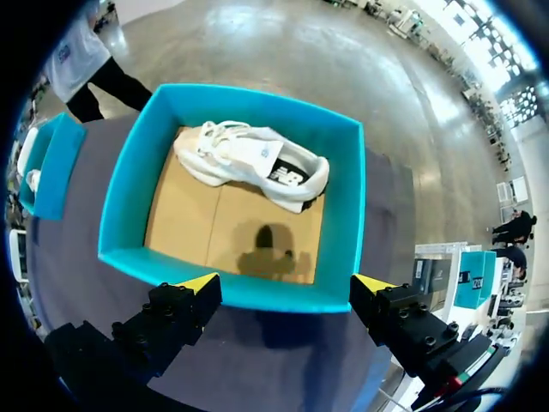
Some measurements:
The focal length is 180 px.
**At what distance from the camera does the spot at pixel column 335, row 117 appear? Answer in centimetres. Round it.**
26

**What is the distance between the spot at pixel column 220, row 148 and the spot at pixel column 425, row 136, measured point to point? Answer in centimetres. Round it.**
274

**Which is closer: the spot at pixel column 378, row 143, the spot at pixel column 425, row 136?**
spot at pixel column 378, row 143

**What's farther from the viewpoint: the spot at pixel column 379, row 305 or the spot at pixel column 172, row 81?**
spot at pixel column 172, row 81

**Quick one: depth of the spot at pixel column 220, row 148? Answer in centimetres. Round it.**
25

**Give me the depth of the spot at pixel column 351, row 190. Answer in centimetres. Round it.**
27

